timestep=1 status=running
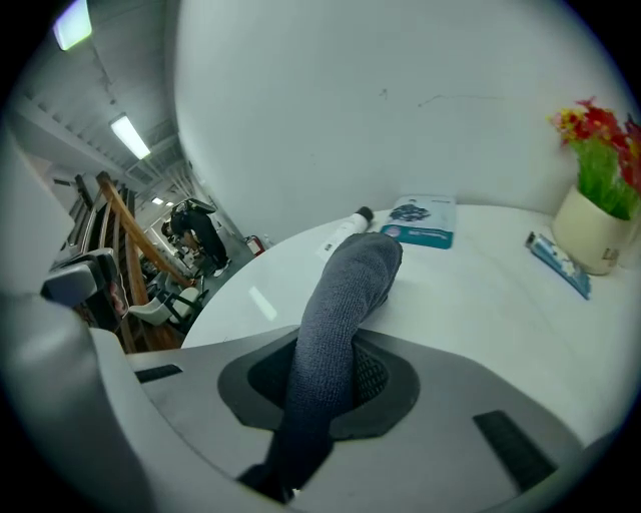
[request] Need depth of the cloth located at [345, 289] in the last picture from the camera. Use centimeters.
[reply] 8.5
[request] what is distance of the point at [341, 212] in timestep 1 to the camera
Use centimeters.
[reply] 47.7
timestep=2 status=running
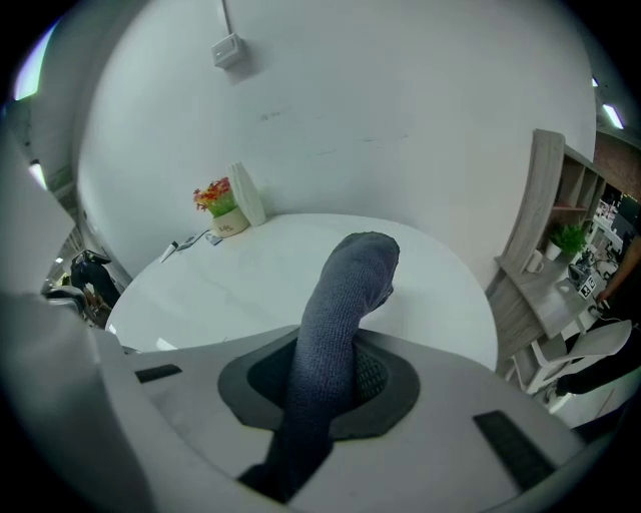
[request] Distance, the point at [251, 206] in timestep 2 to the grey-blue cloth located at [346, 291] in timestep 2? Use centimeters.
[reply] 46.2
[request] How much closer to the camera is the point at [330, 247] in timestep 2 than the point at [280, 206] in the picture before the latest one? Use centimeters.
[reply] 43.8
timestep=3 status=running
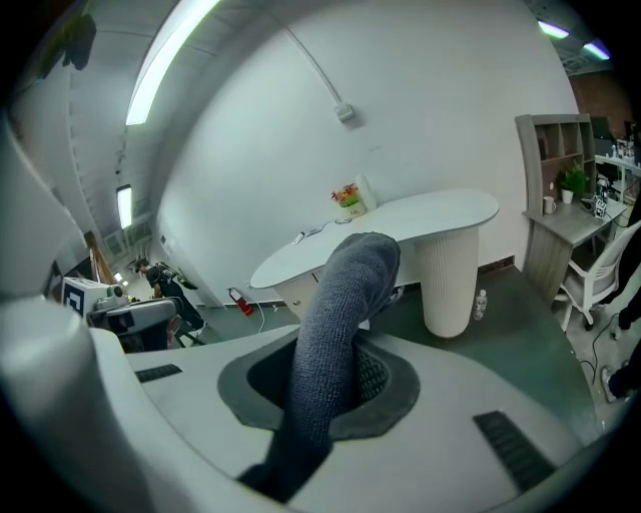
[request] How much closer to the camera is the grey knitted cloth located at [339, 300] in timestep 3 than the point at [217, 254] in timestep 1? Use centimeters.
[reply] 209.1
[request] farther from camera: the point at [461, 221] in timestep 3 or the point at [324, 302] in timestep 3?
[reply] point at [461, 221] in timestep 3
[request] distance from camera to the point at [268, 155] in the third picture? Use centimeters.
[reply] 92.2
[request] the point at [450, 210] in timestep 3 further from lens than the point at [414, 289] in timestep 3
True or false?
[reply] false
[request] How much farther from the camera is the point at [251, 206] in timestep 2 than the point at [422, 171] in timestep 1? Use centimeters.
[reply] 20.6
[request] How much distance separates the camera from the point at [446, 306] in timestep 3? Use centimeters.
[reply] 59.7
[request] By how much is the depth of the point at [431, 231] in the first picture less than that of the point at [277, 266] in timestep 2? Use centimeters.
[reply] 9.7
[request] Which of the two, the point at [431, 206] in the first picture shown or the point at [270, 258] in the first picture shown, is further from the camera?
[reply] point at [270, 258] in the first picture shown
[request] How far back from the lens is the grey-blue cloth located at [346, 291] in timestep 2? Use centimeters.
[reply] 8.8
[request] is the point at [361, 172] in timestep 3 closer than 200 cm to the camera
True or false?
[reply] true
